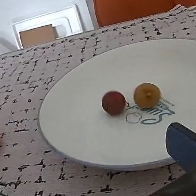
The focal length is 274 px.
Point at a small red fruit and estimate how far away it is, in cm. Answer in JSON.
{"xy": [113, 102], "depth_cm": 27.2}
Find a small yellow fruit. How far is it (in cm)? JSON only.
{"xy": [147, 94], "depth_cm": 26.9}
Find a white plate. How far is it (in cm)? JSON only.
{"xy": [179, 66], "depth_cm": 30.1}
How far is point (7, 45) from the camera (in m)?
1.923
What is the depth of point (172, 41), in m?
0.321
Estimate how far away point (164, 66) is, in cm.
31.4
